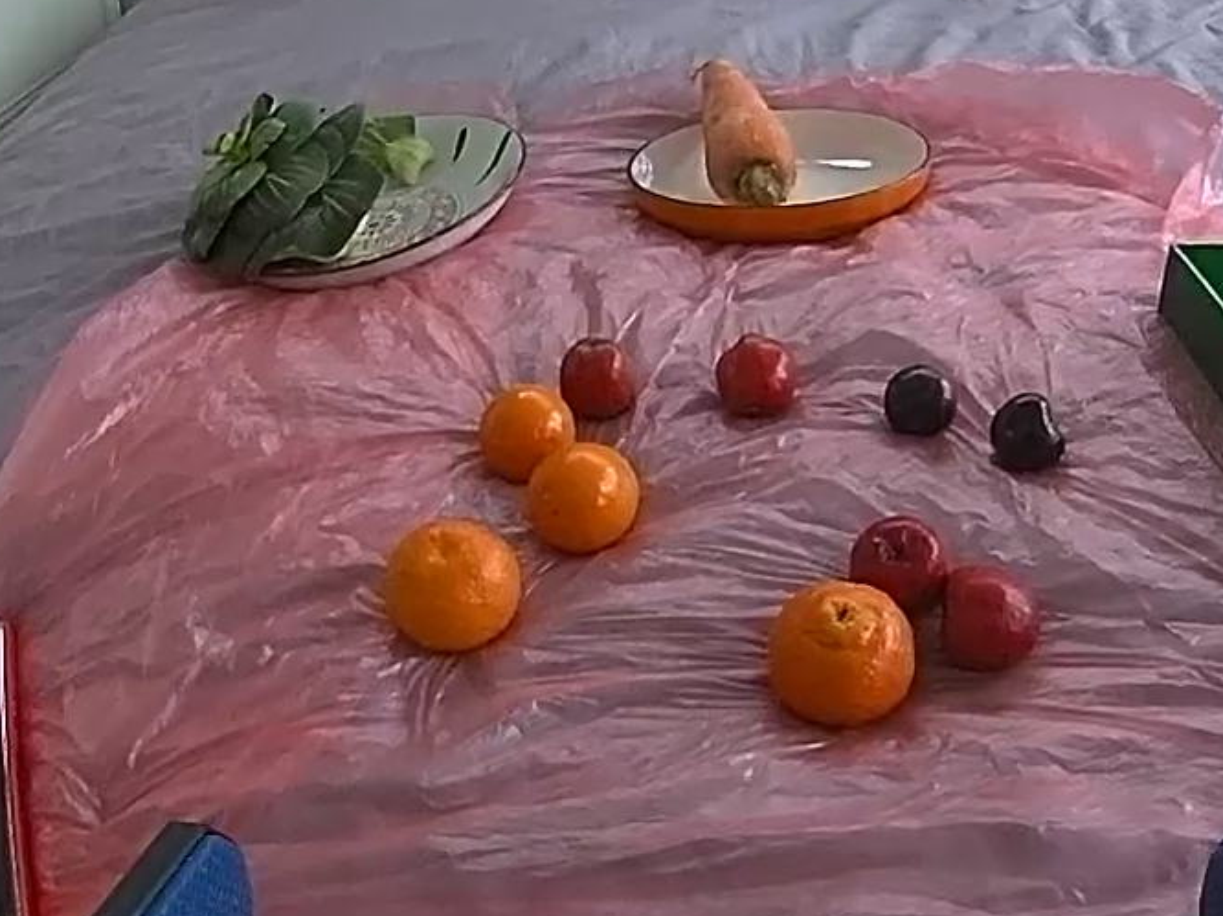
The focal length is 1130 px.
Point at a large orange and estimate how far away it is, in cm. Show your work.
Location: (836, 639)
Opposite edges: (842, 580), (842, 727)
Size in the image = 727 - 580 = 147 px
Real size ≈ 4.3 cm
Depth = focal length · real size / size in the image = 1130 · 4.3 / 147 = 33.1 cm
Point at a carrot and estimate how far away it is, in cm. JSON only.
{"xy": [744, 142], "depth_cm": 57.5}
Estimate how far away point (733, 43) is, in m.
0.820
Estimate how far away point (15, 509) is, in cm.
40.1
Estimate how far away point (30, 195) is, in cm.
69.4
